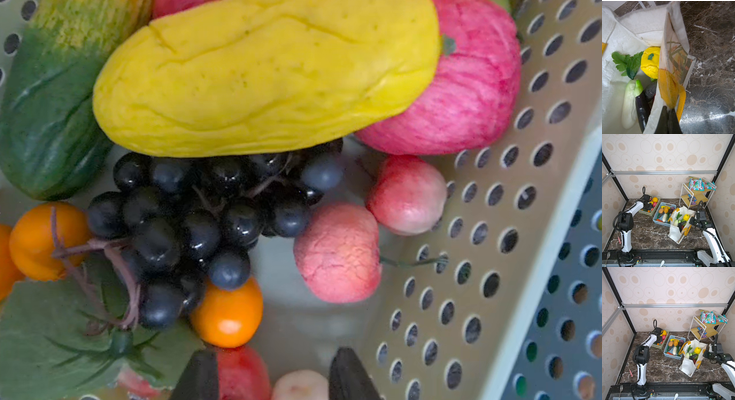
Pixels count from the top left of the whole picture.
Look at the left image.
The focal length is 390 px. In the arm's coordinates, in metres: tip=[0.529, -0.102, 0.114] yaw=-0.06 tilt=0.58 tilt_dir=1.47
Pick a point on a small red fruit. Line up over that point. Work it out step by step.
Small red fruit: at (244, 391)
Going straight down, the gripper lands at: (263, 301)
Offset right in the picture ≈ -0.009 m
Offset up in the picture ≈ -0.033 m
Picture right, in the arm's axes = (cos(yaw), sin(yaw)) = (cos(-0.06), sin(-0.06)) = (0.998, -0.060)
Picture up, in the arm's axes = (-sin(yaw), cos(yaw)) = (0.060, 0.998)
Move = offset right × picture right + offset up × picture up = -0.009 × (0.998, -0.060) + (-0.033) × (0.060, 0.998) = (-0.011, -0.032) m
Goal = tip + move = (0.529, -0.102) + (-0.011, -0.032) = (0.518, -0.134) m
Distance to move = √((-0.011)² + (-0.032)²) = 0.034 m
Lined up before the move (within 0.02 m)? 0.034 ≥ 0.02, so no
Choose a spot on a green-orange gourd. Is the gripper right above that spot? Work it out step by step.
Green-orange gourd: at (77, 49)
Going straight down, the gripper lands at: (263, 301)
Offset right in the picture ≈ -0.072 m
Offset up in the picture ≈ 0.096 m
Picture right, in the arm's axes = (cos(yaw), sin(yaw)) = (cos(-0.06), sin(-0.06)) = (0.998, -0.060)
Picture up, in the arm's axes = (-sin(yaw), cos(yaw)) = (0.060, 0.998)
Move = offset right × picture right + offset up × picture up = -0.072 × (0.998, -0.060) + 0.096 × (0.060, 0.998) = (-0.066, 0.100) m
Goal = tip + move = (0.529, -0.102) + (-0.066, 0.100) = (0.463, -0.002) m
Distance to move = √((-0.066)² + 0.100²) = 0.120 m
Lined up (within 0.02 m)? 0.120 ≥ 0.02, so no
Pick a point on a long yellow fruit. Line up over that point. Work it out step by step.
Long yellow fruit: at (263, 66)
Going straight down, the gripper lands at: (263, 301)
Offset right in the picture ≈ -0.002 m
Offset up in the picture ≈ 0.075 m
Picture right, in the arm's axes = (cos(yaw), sin(yaw)) = (cos(-0.06), sin(-0.06)) = (0.998, -0.060)
Picture up, in the arm's axes = (-sin(yaw), cos(yaw)) = (0.060, 0.998)
Move = offset right × picture right + offset up × picture up = -0.002 × (0.998, -0.060) + 0.075 × (0.060, 0.998) = (0.003, 0.075) m
Goal = tip + move = (0.529, -0.102) + (0.003, 0.075) = (0.532, -0.027) m
Distance to move = √(0.003² + 0.075²) = 0.075 m
Lined up before the move (within 0.02 m)? 0.075 ≥ 0.02, so no
